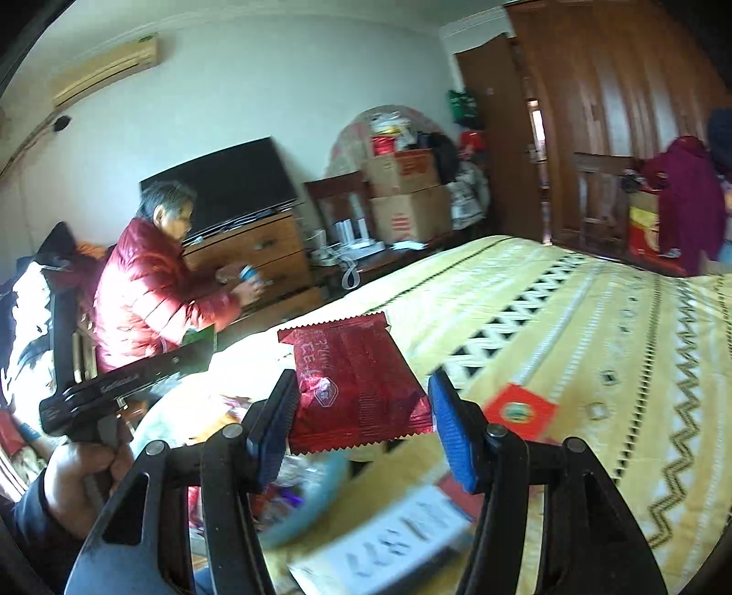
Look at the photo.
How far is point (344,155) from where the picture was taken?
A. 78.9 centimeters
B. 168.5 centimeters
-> B.
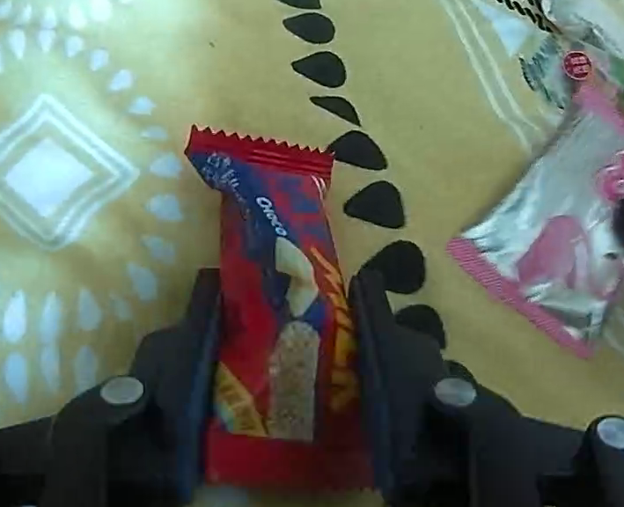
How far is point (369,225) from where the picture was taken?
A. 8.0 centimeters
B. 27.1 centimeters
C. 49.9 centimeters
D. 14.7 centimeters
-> D.
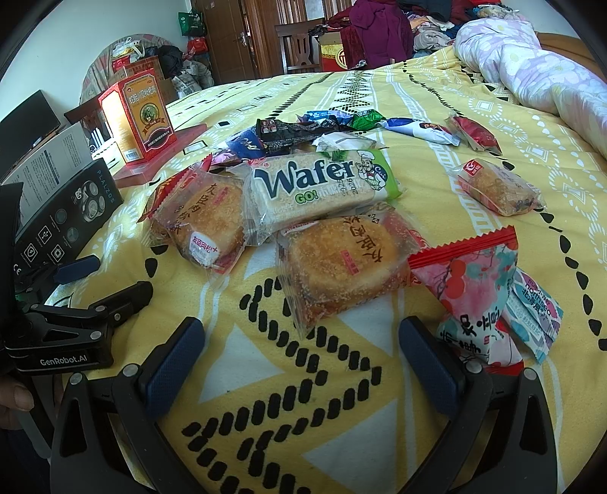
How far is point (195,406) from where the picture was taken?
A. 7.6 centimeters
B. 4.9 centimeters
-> A.
